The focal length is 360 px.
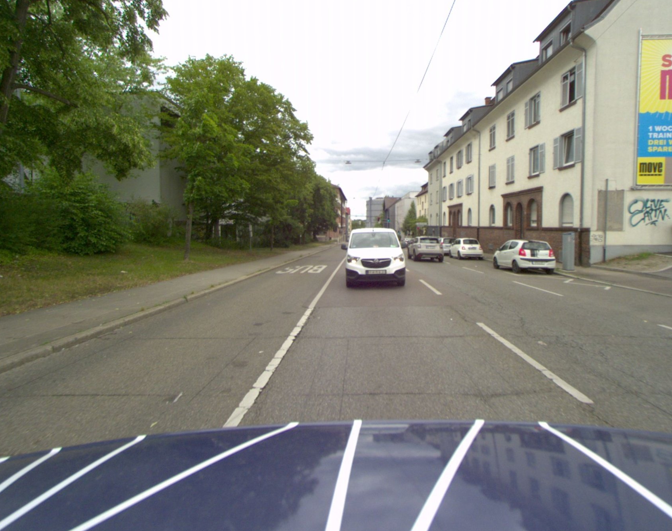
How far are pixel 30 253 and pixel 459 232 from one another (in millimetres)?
34993

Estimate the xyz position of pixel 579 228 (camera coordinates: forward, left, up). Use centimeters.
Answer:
(1659, -1184, 182)

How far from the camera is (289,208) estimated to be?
38162 mm

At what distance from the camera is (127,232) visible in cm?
1469

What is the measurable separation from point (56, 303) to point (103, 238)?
234 inches

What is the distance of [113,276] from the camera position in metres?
11.8

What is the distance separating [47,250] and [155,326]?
24.8 feet

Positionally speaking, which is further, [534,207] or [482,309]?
[534,207]

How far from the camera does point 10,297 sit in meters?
8.44

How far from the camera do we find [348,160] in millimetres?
29881

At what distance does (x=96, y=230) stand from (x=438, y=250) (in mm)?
15834

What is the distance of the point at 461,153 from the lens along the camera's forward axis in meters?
37.2

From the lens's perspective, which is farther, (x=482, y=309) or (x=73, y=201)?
(x=73, y=201)

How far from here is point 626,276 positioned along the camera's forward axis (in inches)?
535

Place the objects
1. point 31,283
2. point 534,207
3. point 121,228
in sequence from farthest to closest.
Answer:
point 534,207, point 121,228, point 31,283

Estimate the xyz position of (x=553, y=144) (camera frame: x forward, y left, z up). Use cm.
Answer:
(1860, -1197, 661)

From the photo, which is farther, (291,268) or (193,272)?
(291,268)

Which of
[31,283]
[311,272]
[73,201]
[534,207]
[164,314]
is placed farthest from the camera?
[534,207]

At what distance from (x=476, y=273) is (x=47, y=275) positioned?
15.5 meters

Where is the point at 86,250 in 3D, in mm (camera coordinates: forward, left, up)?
(13259, 8687, 576)

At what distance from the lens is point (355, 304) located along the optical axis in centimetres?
904

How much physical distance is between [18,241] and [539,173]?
26165mm

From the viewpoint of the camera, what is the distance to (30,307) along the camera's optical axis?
308 inches
